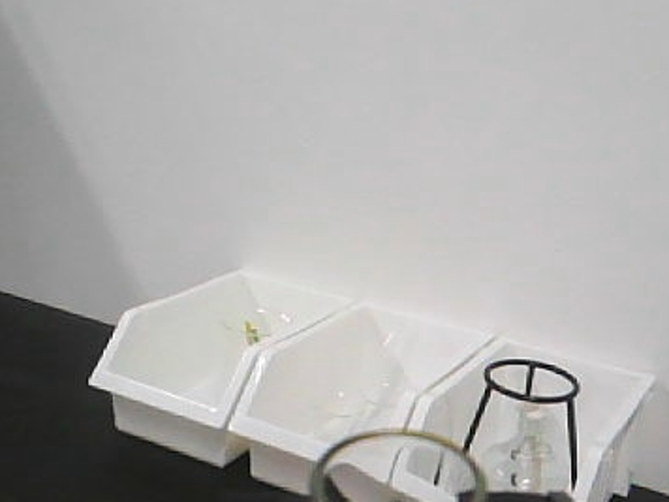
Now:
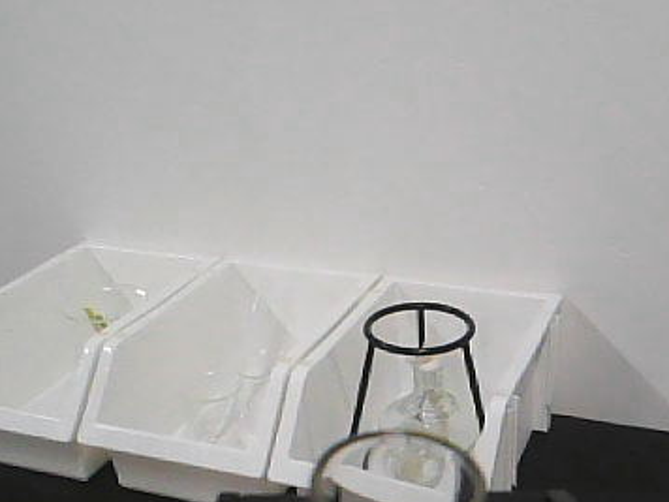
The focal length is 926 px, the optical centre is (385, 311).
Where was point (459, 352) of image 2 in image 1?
[564, 406]
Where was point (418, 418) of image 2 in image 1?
[515, 459]
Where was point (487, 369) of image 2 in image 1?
[586, 425]
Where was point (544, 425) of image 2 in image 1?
[624, 490]
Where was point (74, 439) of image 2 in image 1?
[225, 426]
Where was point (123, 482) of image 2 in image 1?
[253, 472]
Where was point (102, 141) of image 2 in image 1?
[275, 187]
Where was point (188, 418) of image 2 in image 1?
[313, 430]
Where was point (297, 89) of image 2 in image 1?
[453, 166]
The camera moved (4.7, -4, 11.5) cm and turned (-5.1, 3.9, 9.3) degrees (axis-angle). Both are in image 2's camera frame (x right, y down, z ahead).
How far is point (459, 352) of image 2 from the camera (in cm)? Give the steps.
In image 1: (564, 406)
Lens distortion: small
Corrected for the turn = (564, 406) rotated by (5.1, -3.9, -9.3) degrees = (505, 298)
Disparity in y = 298 - 352 = -54 px
Pixels from centre = 298 - 311 = -13 px
Depth = (focal length · move down - pixels from centre · move ahead) / disparity = (926 · (-4) - (-13) · 11.5) / (-54) = (-3704 - (-149.5)) / (-54) = -3554.5 / (-54) = 65.8 cm
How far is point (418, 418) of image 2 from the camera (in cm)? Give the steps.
In image 1: (515, 459)
Lens distortion: small
Corrected for the turn = (515, 459) rotated by (5.1, -3.9, -9.3) degrees = (466, 358)
Disparity in y = 358 - 418 = -60 px
Pixels from centre = 358 - 311 = 47 px
Depth = (focal length · move down - pixels from centre · move ahead) / disparity = (926 · (-4) - 47 · 11.5) / (-60) = (-3704 - 540.5) / (-60) = -4244.5 / (-60) = 70.7 cm
